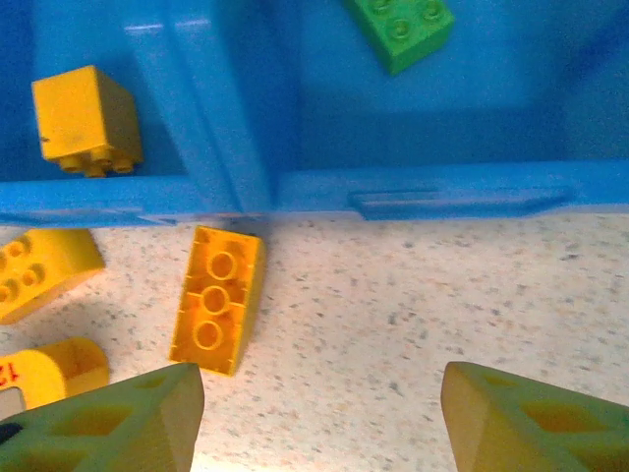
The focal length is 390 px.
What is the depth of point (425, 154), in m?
0.185
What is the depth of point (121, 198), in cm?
14.5
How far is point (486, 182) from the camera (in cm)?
12.2
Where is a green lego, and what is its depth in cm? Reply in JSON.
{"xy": [397, 30], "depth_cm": 17.2}
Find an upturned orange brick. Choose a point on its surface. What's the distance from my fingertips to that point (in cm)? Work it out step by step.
Where the fingertips would meet: pixel (321, 382), depth ≈ 9.3 cm
Upturned orange brick: pixel (217, 298), depth ≈ 17.9 cm
Ahead = object depth − fingertip depth = 17.9 − 9.3 = 8.6 cm
Right of the fingertips ≈ -4.7 cm
Down from the fingertips ≈ -0.7 cm
Total distance = √(ahead² + right² + down²) = √(8.6² + (-4.7)² + (-0.7)²) = 9.8 cm
